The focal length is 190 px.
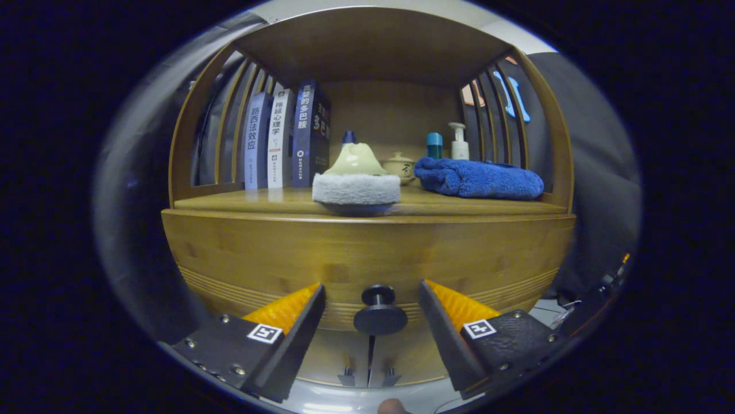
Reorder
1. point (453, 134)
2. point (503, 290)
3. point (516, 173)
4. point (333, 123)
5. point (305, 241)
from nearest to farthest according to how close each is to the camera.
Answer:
point (305, 241) → point (503, 290) → point (516, 173) → point (453, 134) → point (333, 123)

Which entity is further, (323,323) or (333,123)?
(333,123)

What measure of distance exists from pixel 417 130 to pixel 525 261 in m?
0.448

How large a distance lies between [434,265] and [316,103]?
1.281 ft

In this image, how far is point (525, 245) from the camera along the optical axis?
0.487 ft

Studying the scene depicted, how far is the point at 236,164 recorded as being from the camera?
0.903 ft

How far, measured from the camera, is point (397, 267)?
0.142 meters

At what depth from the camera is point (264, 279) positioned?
0.141m

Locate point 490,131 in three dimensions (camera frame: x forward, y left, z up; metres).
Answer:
(0.328, -0.271, 0.217)

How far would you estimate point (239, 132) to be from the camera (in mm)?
260

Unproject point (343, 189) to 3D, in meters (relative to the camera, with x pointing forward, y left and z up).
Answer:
(0.134, 0.021, 0.021)

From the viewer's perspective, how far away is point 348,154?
0.152 metres

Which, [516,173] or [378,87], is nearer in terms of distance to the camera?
[516,173]

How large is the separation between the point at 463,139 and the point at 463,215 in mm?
405

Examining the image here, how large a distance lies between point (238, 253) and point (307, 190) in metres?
0.145

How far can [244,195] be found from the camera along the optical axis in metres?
0.201

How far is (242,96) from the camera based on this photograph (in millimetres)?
231

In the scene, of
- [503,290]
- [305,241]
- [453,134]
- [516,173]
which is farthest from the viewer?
[453,134]

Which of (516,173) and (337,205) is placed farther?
(516,173)

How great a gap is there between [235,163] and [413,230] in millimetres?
342

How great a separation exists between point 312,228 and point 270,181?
9.97 inches

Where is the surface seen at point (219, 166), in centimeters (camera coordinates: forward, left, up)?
(22.8, 25.7, 9.3)

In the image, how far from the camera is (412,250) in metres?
0.140
